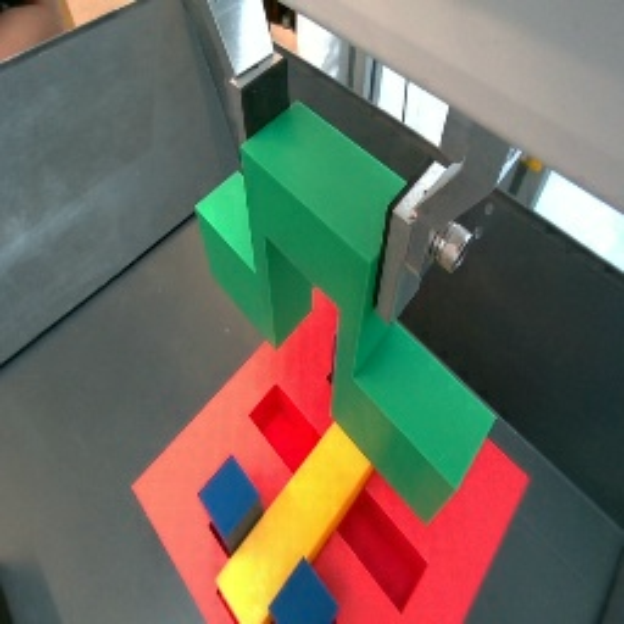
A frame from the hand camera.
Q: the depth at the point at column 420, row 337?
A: 0.432 meters.
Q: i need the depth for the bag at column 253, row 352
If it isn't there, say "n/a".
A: n/a
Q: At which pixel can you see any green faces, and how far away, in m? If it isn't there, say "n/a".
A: column 318, row 244, 0.132 meters
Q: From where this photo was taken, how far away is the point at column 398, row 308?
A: 0.128 meters.
